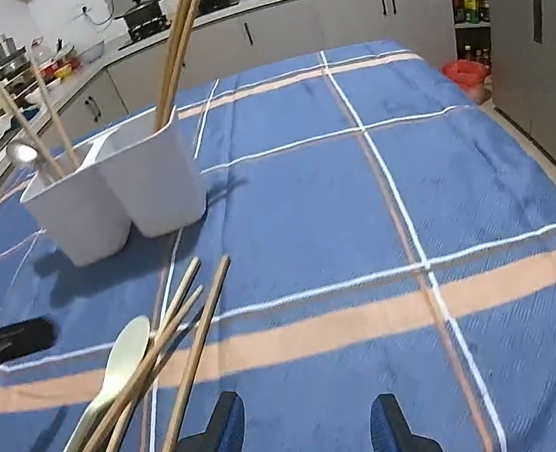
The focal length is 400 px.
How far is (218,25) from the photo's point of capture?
200.1 cm

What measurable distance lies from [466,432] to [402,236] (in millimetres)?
145

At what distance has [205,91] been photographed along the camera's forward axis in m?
0.664

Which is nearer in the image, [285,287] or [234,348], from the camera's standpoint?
[234,348]

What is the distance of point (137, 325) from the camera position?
0.855ft

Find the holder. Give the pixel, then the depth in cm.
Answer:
[121, 190], 31.7 cm

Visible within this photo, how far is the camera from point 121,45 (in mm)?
2194

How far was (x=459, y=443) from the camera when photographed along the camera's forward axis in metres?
0.154

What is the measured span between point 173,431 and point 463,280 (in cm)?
19.8

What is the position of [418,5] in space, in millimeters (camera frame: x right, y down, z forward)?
(758, -1306, 1947)

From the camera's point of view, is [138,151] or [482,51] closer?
[138,151]

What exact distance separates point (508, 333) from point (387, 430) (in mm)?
139

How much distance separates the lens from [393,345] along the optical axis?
0.209m

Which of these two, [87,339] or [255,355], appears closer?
[255,355]

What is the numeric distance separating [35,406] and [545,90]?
6.224ft

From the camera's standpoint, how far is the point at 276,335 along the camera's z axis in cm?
23.8

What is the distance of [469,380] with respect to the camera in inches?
6.97

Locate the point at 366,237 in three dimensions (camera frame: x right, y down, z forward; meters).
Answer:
(0.063, 0.008, 0.280)
